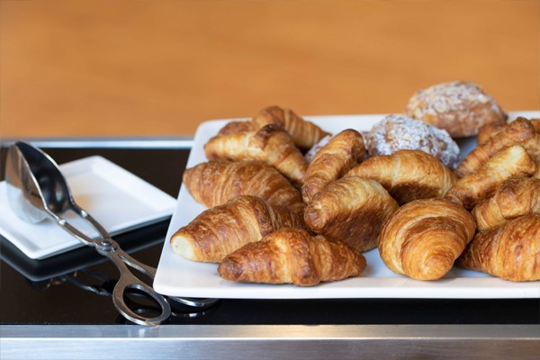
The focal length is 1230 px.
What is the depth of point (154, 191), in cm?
106.8
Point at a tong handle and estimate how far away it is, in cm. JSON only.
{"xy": [131, 283], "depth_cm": 90.7}
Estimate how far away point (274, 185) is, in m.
0.961
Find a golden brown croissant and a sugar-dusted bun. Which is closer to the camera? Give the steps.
Golden brown croissant: pixel (292, 260), depth ≈ 84.0 cm
Sugar-dusted bun: pixel (455, 107), depth ≈ 108.1 cm
Comparison: 84.0 < 108.1
Answer: golden brown croissant
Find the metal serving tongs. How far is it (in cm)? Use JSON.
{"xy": [58, 199], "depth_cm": 102.6}
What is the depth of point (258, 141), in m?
1.014
